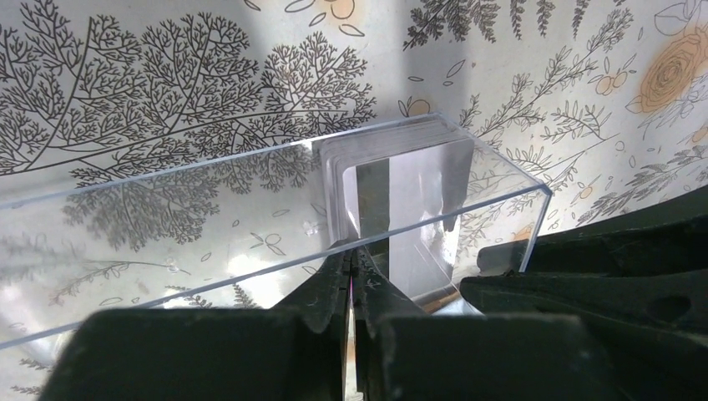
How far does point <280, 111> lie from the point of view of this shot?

13.1 centimetres

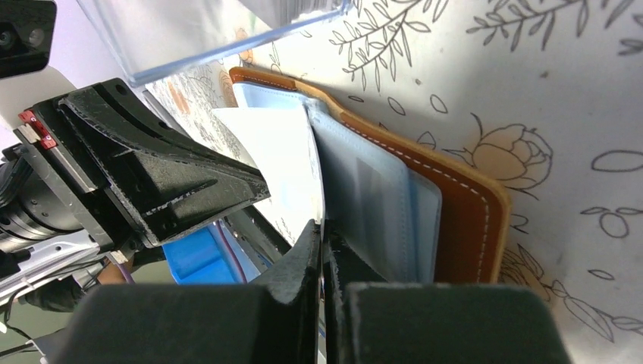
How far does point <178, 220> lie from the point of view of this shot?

21.8 centimetres

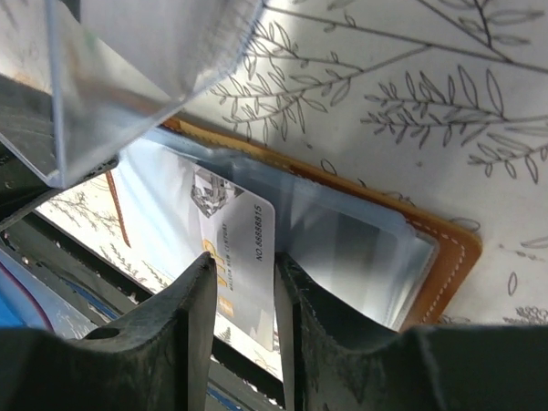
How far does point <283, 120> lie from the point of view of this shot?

12.0 centimetres

